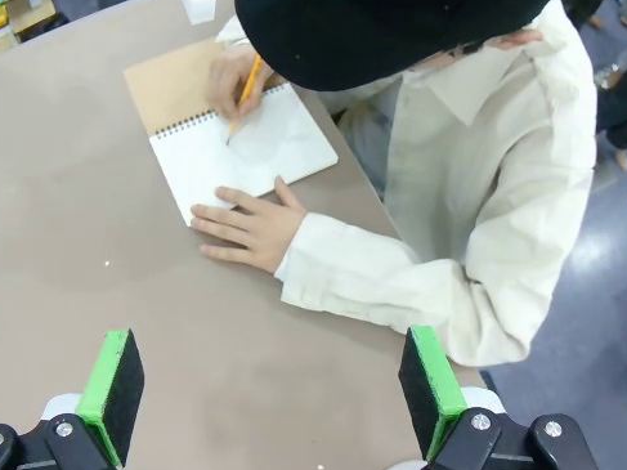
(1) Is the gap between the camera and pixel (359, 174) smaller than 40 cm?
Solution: no
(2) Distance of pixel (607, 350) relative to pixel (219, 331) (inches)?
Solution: It's about 61.7 in.
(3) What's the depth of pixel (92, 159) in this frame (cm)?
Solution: It's 56.9 cm away.
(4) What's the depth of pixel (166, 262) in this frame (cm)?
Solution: I'd say 52.9 cm.
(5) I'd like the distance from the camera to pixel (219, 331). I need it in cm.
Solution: Maybe 50.6 cm.
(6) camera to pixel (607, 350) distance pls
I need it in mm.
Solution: About 1467 mm from the camera.
